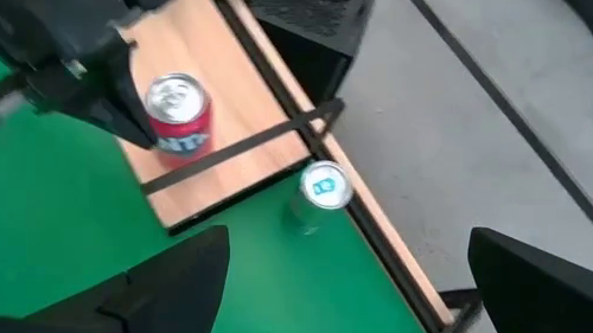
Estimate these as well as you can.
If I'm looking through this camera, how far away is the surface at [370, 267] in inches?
Maybe 19.9 inches.
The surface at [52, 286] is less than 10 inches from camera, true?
Nope.
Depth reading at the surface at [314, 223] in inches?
17.4 inches.
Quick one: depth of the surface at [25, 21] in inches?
Depth: 9.0 inches.
